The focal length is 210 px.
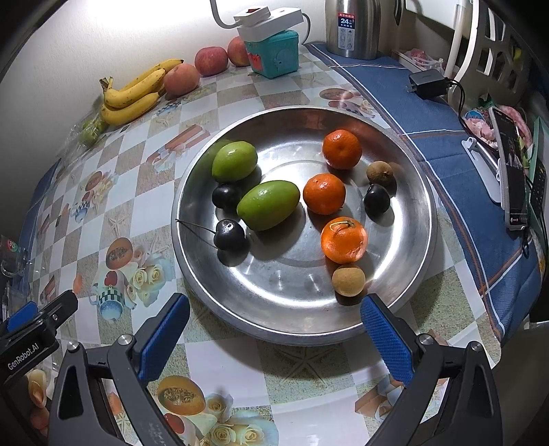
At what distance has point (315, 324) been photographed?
0.14m

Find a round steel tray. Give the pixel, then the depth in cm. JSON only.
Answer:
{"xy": [405, 171], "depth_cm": 16.9}

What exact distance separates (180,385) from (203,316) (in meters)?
0.07

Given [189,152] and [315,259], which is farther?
[189,152]

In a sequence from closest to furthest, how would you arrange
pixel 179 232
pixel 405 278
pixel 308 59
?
pixel 405 278
pixel 179 232
pixel 308 59

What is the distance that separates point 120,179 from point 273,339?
31.3 centimetres

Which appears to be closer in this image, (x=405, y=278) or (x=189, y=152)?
(x=405, y=278)

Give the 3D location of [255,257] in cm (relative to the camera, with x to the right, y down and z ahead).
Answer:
(-1.6, 1.9, 18.2)

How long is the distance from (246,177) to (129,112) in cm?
34.5

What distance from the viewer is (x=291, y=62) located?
27.8 centimetres

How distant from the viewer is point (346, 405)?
0.381 ft

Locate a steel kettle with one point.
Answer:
[353,27]

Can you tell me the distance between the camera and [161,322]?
77 millimetres

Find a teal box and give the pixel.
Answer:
(272, 53)

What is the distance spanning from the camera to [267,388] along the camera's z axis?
0.441 feet

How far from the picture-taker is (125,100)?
284 mm

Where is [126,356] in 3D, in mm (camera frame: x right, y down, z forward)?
(-53, 44, 53)

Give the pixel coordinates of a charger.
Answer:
(427, 84)

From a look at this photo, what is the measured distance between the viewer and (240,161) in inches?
7.36

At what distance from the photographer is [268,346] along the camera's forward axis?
151 millimetres

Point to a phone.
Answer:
(511,168)
